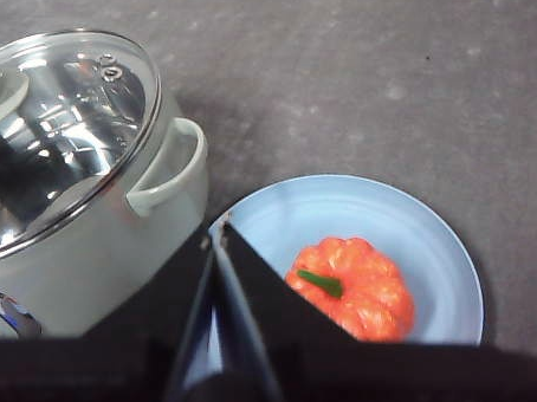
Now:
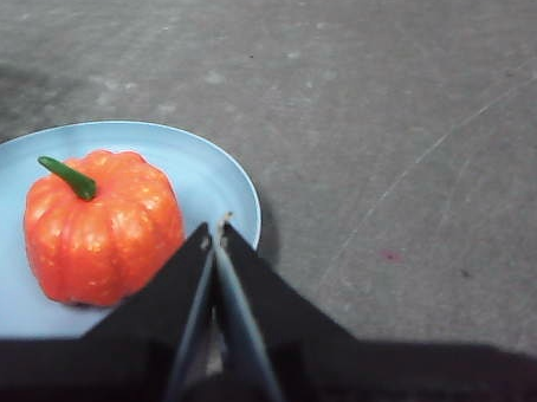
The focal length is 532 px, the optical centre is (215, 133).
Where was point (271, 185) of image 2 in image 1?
[476, 230]
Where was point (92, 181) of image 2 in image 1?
[338, 281]
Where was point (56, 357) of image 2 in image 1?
on the gripper
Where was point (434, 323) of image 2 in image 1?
out of view
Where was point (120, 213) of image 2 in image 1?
[368, 314]
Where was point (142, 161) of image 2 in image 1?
[371, 249]
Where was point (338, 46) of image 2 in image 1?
[522, 34]
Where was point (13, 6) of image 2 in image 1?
[180, 12]
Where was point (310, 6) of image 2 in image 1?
out of view
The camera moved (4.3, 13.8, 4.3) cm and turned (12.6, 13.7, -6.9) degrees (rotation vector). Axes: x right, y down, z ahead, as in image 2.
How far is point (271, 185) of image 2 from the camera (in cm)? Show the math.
In image 1: (476, 230)
Lens distortion: small
Corrected for the turn = (476, 230) rotated by (-12.6, -13.7, 6.9) degrees = (325, 368)
Shift in y = 368 − 185 = 183 px
Pixels from centre = 368 − 133 = 235 px
Depth = (focal length × move down − pixels from centre × move ahead) ÷ shift = (532 × 13.8 − 235 × 4.3) ÷ 183 = (7341.6 − 1010.5) ÷ 183 = 6331.1 ÷ 183 = 34.6 cm
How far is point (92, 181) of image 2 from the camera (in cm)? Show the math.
In image 1: (338, 281)
Lens distortion: small
Corrected for the turn = (338, 281) rotated by (-12.6, -13.7, 6.9) degrees = (187, 420)
Shift in y = 420 − 181 = 239 px
Pixels from centre = 420 − 133 = 287 px
Depth = (focal length × move down − pixels from centre × move ahead) ÷ shift = (532 × 13.8 − 287 × 4.3) ÷ 239 = (7341.6 − 1234.1) ÷ 239 = 6107.5 ÷ 239 = 25.6 cm
